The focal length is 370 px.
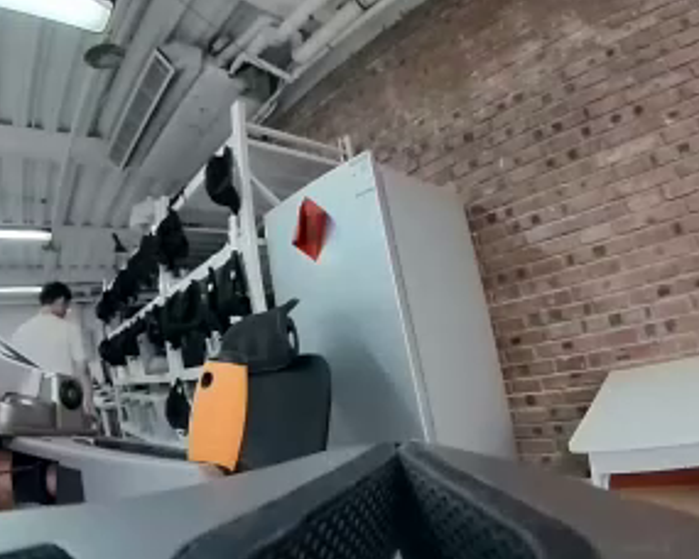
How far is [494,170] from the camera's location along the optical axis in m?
1.352

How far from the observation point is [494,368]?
124.5cm

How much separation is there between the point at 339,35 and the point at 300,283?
1.371 metres

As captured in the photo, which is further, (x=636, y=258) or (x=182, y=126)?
(x=182, y=126)

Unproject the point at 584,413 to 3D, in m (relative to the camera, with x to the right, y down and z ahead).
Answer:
(0.822, 0.491, 1.125)

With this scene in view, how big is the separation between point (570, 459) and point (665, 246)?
32.92 inches

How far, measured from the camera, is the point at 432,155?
1.554 meters

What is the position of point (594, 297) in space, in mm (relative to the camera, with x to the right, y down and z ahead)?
(832, 72, 1102)

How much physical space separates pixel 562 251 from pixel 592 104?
1.803 feet

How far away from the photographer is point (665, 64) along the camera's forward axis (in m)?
0.861

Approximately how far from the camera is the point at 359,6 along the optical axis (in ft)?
5.001

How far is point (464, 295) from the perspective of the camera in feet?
3.956

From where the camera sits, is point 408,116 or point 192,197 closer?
point 408,116

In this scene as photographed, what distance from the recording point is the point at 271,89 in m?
2.279

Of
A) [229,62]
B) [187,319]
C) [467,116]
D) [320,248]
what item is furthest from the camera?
[229,62]

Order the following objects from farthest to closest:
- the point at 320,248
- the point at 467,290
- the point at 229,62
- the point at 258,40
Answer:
the point at 229,62 → the point at 258,40 → the point at 467,290 → the point at 320,248

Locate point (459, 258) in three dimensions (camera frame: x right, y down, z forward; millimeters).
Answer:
(383, -71, 1248)

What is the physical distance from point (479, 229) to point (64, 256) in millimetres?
5725

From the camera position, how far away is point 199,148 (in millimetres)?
2719

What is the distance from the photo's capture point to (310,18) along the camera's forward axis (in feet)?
5.354

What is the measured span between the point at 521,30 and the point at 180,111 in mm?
2078

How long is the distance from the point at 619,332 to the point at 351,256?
3.026ft

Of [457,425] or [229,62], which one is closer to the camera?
[457,425]
